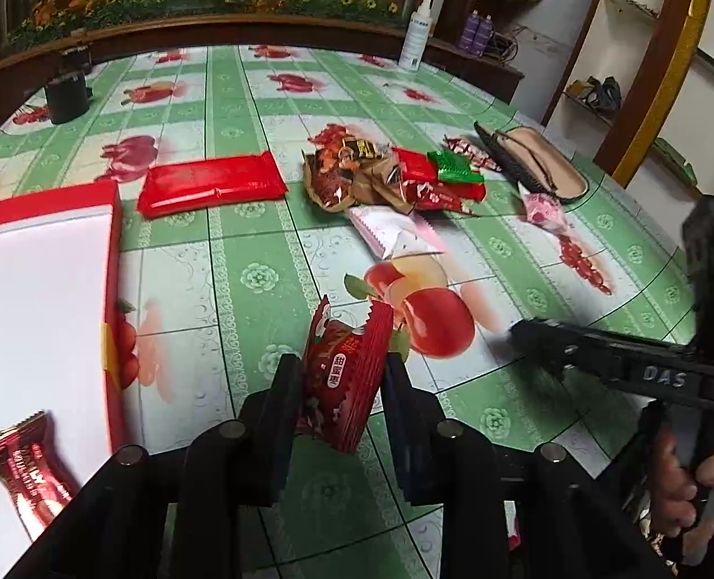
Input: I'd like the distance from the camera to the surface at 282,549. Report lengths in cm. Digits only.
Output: 11.6
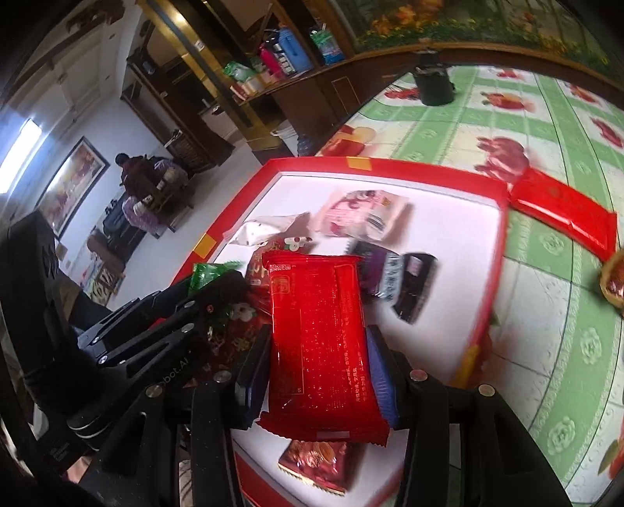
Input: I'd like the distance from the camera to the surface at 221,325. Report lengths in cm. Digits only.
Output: 14.3
